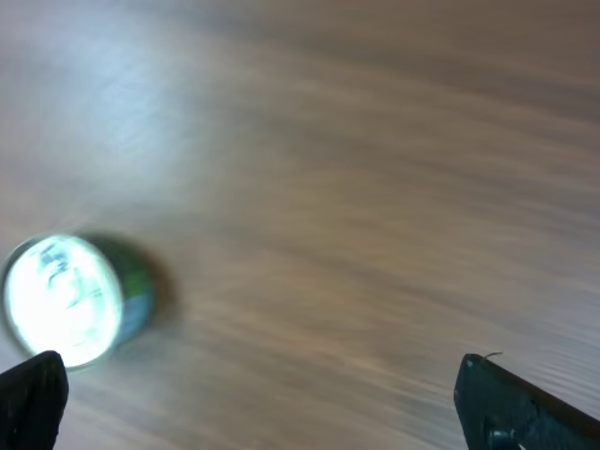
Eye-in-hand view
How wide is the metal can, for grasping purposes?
3.2 inches
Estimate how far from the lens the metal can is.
8.3 inches
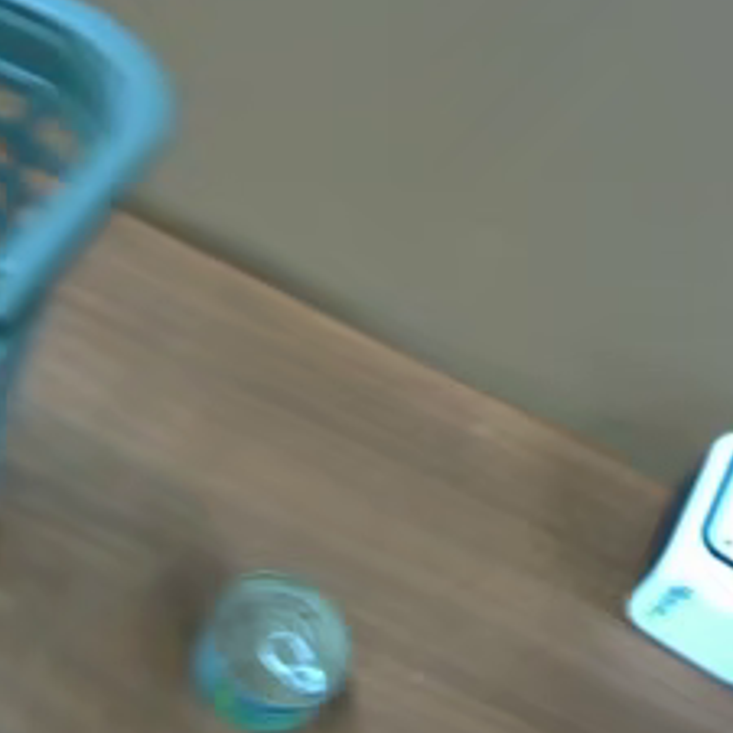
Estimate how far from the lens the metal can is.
21.0 inches
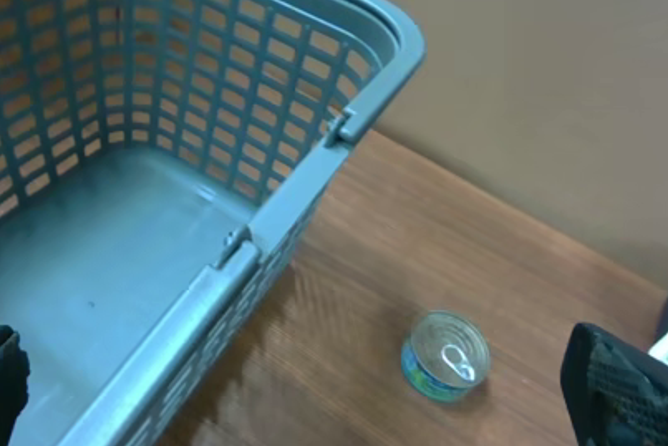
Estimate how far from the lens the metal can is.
19.3 inches
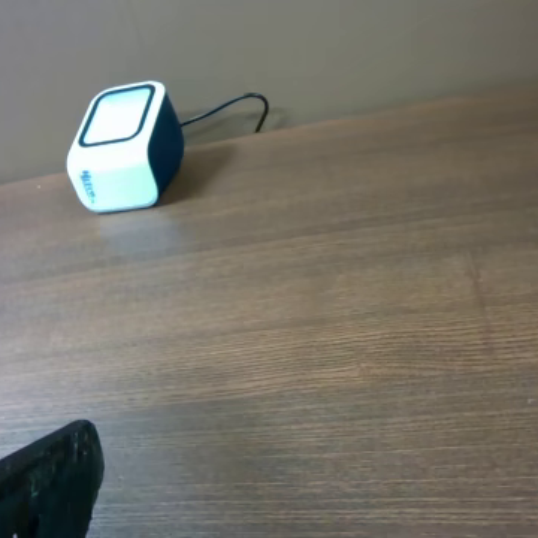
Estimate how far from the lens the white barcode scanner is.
17.9 inches
